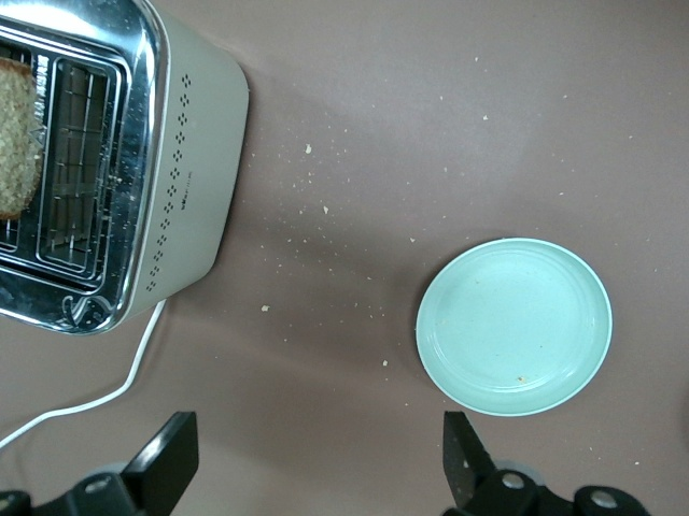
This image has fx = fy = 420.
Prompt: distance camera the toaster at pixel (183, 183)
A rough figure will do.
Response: 32cm, roughly.

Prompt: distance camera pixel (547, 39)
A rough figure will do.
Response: 39cm, roughly.

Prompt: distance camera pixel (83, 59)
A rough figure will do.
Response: 26cm, roughly.

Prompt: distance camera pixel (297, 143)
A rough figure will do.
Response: 44cm, roughly.

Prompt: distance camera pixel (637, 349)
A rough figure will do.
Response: 45cm, roughly.

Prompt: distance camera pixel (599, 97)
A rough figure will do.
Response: 40cm, roughly.

